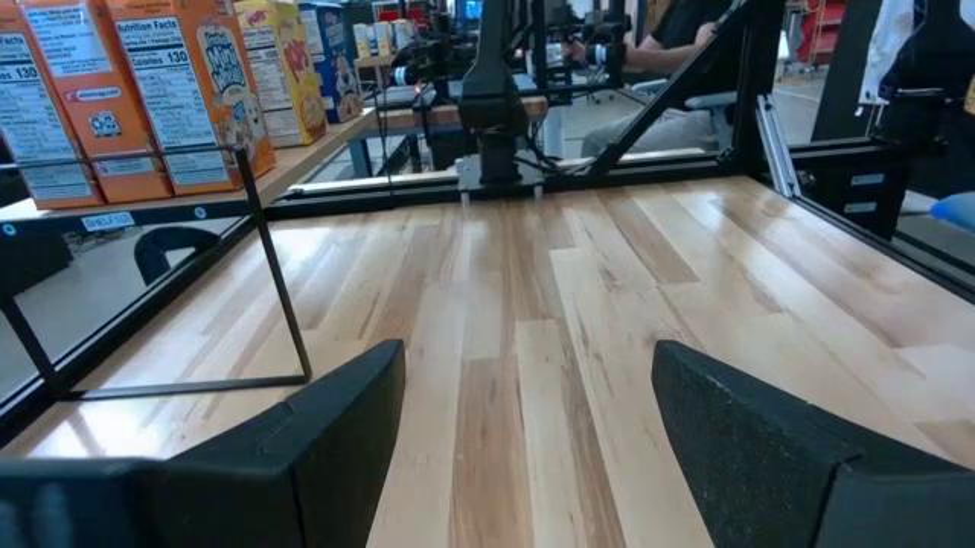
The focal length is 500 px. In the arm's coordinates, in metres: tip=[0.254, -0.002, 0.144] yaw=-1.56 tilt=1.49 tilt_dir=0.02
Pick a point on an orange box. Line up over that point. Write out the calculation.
Orange box: at (72, 31)
Where the gripper would land: below the picture
Error right in the picture ≈ -0.240 m
Error up in the picture ≈ 0.220 m
Picture right, in the arm's axes = (cos(yaw), sin(yaw)) = (cos(-1.56), sin(-1.56)) = (0.011, -1.000)
Picture up, in the arm's axes = (-sin(yaw), cos(yaw)) = (1.000, 0.011)
Move = error right · picture right + error up · picture up = -0.240 · (0.011, -1.000) + 0.220 · (1.000, 0.011) = (0.217, 0.242) m
Target = tip + move = (0.254, -0.002) + (0.217, 0.242) = (0.471, 0.240) m
Distance to move = √(0.217² + 0.242²) = 0.325 m
Lined up to begin with (within 0.02 m)? 0.325 ≥ 0.02, so no
